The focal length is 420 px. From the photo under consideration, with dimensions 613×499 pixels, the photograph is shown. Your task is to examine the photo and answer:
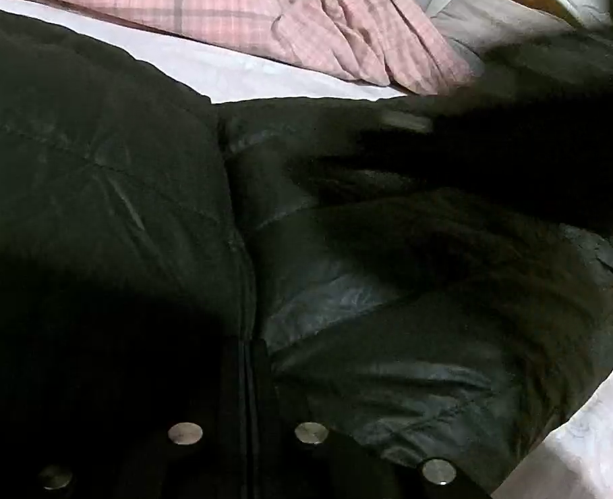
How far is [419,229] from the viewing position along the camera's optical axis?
0.141 m

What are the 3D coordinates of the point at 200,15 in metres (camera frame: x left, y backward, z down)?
(0.089, -0.328, -0.215)

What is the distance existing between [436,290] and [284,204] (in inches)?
2.38

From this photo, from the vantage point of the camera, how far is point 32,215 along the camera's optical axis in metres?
0.090

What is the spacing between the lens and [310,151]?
6.33 inches

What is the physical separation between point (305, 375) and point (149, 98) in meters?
0.114

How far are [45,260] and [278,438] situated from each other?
70mm

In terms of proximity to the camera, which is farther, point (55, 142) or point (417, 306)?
point (417, 306)

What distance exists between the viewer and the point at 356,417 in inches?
4.24

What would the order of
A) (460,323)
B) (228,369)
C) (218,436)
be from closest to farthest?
(218,436) < (228,369) < (460,323)

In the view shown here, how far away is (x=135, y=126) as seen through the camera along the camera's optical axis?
0.128 m

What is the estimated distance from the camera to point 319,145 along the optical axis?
16.3 cm

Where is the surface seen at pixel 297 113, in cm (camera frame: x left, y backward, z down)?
(0.3, -18.0, -6.1)

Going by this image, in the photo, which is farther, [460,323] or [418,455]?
[460,323]

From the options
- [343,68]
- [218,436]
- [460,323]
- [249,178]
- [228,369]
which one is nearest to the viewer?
[218,436]

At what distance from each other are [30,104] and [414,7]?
1.803ft

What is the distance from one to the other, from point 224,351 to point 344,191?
0.075 m

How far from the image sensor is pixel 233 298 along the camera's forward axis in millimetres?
119

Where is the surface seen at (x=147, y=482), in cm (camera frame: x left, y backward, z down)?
(2.6, -5.9, 4.1)

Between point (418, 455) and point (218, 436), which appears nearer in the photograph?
point (218, 436)

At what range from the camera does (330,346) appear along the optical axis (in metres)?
0.120

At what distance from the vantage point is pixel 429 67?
1.677 ft

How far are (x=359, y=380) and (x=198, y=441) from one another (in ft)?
0.177
